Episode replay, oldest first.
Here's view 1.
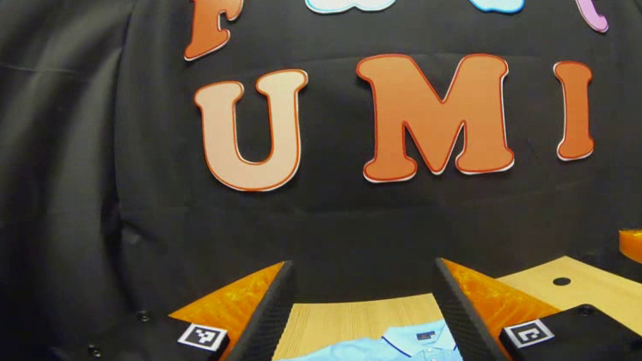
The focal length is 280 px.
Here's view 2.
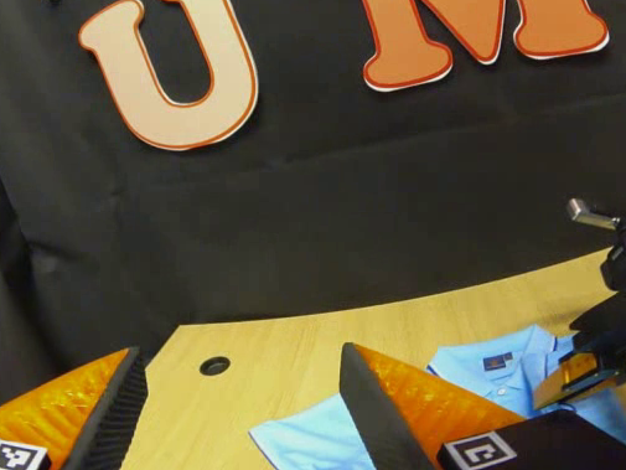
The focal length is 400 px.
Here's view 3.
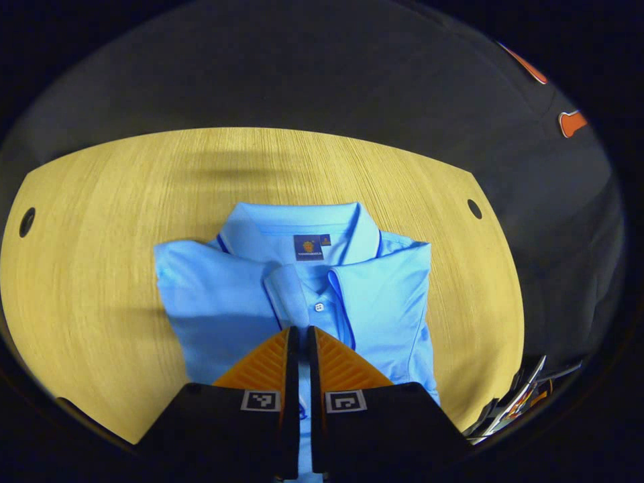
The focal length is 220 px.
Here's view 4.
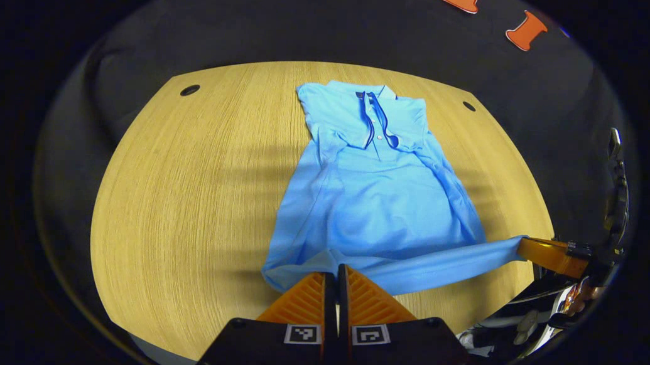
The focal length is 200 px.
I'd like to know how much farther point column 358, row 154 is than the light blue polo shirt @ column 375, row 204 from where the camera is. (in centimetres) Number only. 4.7
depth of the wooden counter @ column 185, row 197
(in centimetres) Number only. 24.8
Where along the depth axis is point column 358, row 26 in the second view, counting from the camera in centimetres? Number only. 46.7
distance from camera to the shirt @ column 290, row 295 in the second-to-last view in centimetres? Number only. 15.8
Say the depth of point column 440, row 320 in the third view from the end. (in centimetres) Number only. 58.8
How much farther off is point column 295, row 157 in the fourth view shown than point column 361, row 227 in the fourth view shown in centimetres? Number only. 5.8
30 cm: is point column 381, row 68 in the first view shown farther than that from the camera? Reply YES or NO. YES
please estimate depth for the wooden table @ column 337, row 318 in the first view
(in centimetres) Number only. 60.1
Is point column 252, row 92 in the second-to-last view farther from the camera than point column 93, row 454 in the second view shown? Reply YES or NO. YES
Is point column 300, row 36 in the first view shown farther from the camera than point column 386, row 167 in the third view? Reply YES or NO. YES
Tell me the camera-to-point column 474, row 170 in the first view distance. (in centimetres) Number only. 58.4
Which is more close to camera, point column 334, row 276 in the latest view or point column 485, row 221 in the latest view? point column 334, row 276 in the latest view
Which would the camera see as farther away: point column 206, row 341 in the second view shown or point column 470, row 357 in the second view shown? point column 206, row 341 in the second view shown
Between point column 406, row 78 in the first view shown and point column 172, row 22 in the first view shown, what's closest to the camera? point column 406, row 78 in the first view shown
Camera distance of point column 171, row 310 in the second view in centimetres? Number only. 81.1
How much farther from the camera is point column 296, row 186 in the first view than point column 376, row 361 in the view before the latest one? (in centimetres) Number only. 50.0
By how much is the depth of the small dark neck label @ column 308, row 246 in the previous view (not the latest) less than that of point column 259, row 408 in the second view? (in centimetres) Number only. 30.8
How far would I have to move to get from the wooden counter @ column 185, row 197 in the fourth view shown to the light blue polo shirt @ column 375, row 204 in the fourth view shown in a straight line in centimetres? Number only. 28.0
